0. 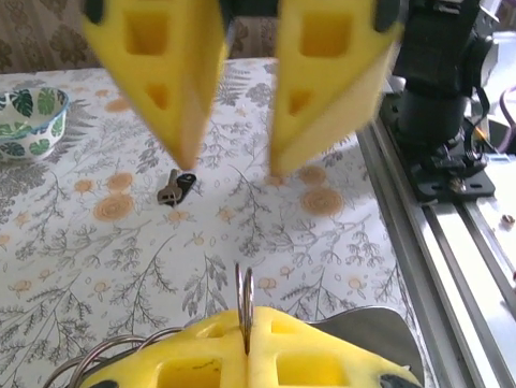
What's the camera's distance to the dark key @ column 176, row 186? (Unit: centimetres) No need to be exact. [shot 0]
42cm
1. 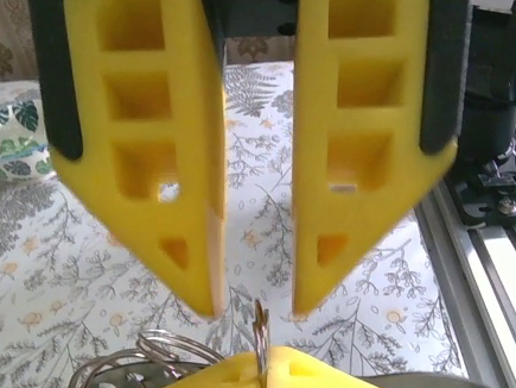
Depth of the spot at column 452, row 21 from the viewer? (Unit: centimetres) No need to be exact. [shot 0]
34cm
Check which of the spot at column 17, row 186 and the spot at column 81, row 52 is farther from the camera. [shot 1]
the spot at column 17, row 186
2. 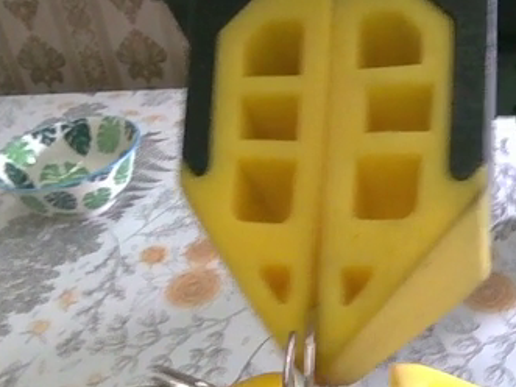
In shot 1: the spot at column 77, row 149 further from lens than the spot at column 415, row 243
no
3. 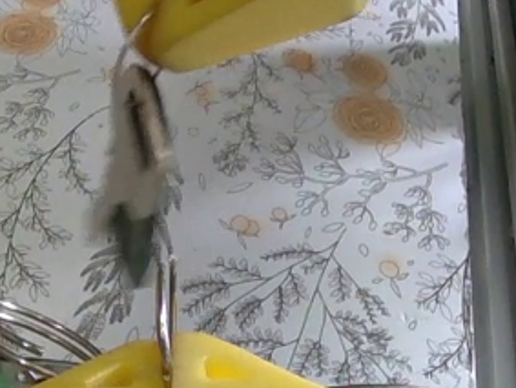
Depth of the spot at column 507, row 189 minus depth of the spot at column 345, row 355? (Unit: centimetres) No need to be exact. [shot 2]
39cm
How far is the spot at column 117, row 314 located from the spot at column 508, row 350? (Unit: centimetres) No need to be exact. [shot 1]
27cm
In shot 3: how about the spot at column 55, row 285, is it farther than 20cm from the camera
yes
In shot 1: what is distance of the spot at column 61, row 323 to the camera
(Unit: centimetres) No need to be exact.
34cm
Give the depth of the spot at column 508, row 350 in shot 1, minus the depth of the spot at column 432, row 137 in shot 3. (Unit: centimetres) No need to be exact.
-10cm
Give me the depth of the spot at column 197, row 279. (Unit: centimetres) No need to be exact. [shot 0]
34cm
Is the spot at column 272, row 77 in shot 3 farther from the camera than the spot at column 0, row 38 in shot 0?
no
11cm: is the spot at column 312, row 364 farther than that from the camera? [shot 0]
no
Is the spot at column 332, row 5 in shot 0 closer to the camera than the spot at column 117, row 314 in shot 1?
yes
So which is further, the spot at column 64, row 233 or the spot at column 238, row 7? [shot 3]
the spot at column 64, row 233
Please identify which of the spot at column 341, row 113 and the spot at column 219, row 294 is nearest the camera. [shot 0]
the spot at column 341, row 113
